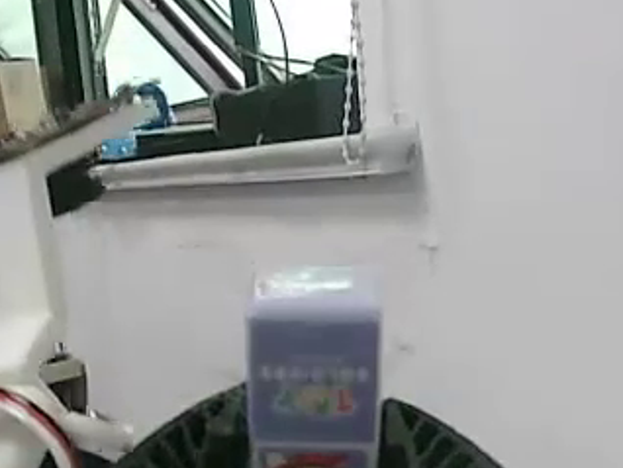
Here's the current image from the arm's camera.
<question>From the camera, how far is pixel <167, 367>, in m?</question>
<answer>~0.988 m.</answer>
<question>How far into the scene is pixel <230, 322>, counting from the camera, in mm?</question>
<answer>~875 mm.</answer>
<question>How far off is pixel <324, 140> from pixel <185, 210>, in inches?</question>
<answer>~10.8 in.</answer>
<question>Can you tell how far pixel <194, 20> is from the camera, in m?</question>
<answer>~1.158 m.</answer>
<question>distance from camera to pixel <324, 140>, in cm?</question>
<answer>~67.5 cm.</answer>
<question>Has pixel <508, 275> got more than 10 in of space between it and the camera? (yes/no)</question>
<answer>Yes.</answer>
